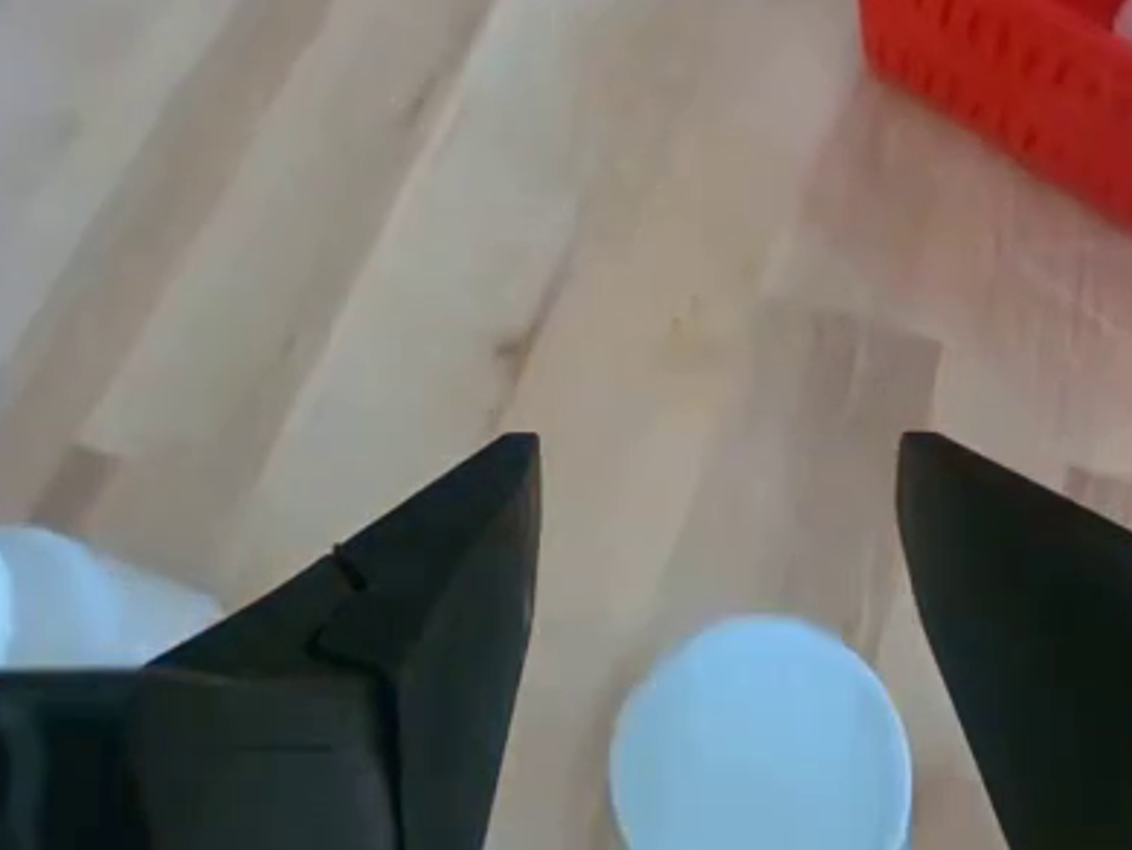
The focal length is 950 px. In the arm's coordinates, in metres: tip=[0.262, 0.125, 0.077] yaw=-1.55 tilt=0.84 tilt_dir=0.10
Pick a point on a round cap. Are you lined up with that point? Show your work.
Round cap: pixel (761, 738)
Going straight down, the gripper lands at: (741, 621)
Offset right in the picture ~ 0.002 m
Offset up in the picture ~ -0.024 m
Picture right, in the arm's axes = (cos(yaw), sin(yaw)) = (cos(-1.55), sin(-1.55)) = (0.021, -1.000)
Picture up, in the arm's axes = (-sin(yaw), cos(yaw)) = (1.000, 0.021)
Move = offset right * picture right + offset up * picture up = 0.002 * (0.021, -1.000) + (-0.024) * (1.000, 0.021) = (-0.024, -0.003) m
Goal = tip + move = (0.262, 0.125) + (-0.024, -0.003) = (0.238, 0.122) m
Distance to move = sqrt((-0.024)**2 + (-0.003)**2) = 0.024 m
Lined up (within 0.02 m)? 0.024 >= 0.02, so no
